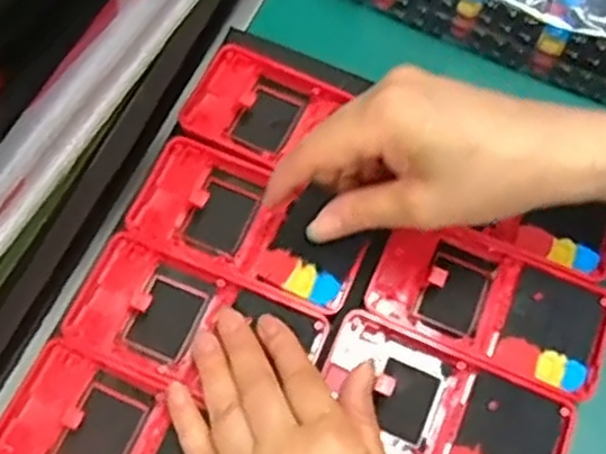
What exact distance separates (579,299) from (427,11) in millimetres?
199

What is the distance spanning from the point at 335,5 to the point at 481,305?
218mm

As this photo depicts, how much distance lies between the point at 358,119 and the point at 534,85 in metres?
0.191

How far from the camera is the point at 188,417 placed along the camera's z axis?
0.362 m

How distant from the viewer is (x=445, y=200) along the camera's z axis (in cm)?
34.4

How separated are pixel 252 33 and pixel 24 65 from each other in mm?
236

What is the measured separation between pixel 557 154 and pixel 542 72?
15.5cm

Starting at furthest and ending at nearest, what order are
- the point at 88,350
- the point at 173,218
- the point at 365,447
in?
the point at 173,218 → the point at 88,350 → the point at 365,447

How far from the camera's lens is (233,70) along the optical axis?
0.454 m

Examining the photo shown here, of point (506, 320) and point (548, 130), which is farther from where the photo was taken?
point (506, 320)

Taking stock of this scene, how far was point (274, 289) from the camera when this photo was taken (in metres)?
0.399

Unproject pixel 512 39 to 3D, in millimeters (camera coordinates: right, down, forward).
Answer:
(128, -114, 462)

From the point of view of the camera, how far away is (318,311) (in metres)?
0.395

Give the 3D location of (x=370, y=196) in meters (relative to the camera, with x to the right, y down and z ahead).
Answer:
(0.032, -0.015, 0.370)

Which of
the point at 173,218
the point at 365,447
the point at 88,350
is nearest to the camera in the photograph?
the point at 365,447

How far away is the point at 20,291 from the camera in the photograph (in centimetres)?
43.6

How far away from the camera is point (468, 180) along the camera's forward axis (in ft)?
1.110

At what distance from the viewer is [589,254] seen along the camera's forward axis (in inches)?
16.27

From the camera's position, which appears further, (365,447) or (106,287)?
(106,287)

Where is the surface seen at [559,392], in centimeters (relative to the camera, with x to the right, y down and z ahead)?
(12.7, 8.2, 38.1)

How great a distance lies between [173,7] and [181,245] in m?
0.137

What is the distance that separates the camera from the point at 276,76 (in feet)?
1.486

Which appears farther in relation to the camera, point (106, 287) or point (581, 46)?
point (581, 46)
